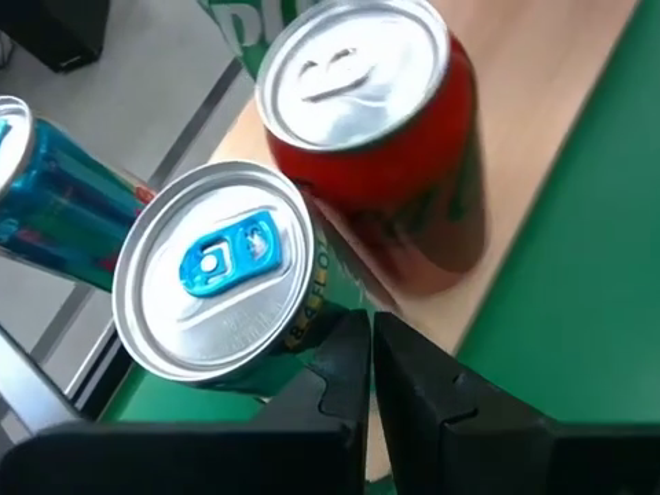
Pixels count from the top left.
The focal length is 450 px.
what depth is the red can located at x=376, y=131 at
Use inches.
Maybe 4.3 inches.

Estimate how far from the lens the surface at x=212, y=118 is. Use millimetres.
The camera is 1597 millimetres from the surface at x=212, y=118.

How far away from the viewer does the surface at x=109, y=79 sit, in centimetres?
It's roughly 193.1 centimetres from the lens.

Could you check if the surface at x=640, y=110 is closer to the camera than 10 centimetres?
No

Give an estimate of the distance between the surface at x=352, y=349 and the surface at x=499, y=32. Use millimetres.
Looks like 242 millimetres.

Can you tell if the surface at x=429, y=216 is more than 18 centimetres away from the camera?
No

